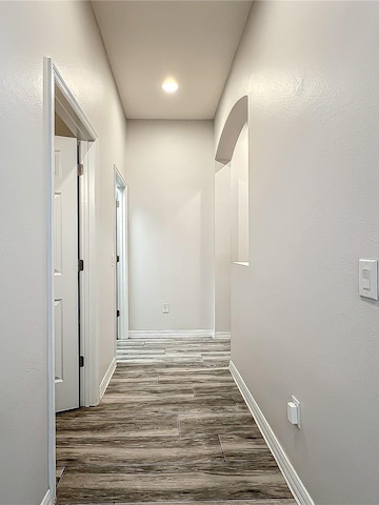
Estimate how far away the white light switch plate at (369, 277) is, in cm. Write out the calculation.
Opposite edges: (367, 259), (368, 299)
Real span ≈ 11.6 cm
Span in the image = √((368 − 367)² + (299 − 259)²) = 40 px
Focal length ≈ 390 px
Depth = focal length × real span ÷ span in the image = 390 × 11.6 ÷ 40 = 113.1 cm
